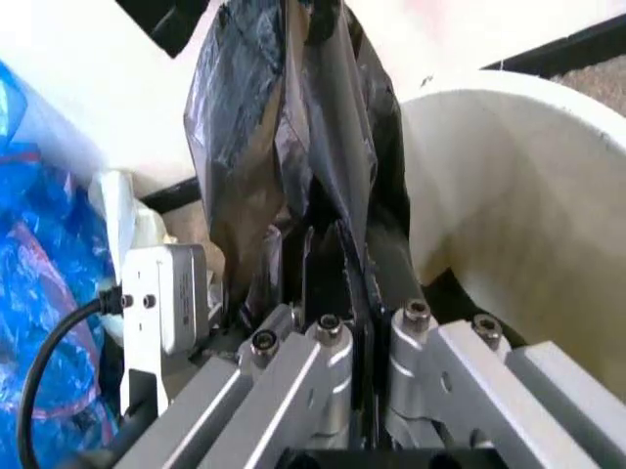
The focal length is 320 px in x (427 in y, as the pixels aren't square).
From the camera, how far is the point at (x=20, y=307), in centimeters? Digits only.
47.0
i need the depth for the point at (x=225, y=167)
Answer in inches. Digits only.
5.9
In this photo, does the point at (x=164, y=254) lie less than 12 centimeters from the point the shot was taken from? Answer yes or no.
No.
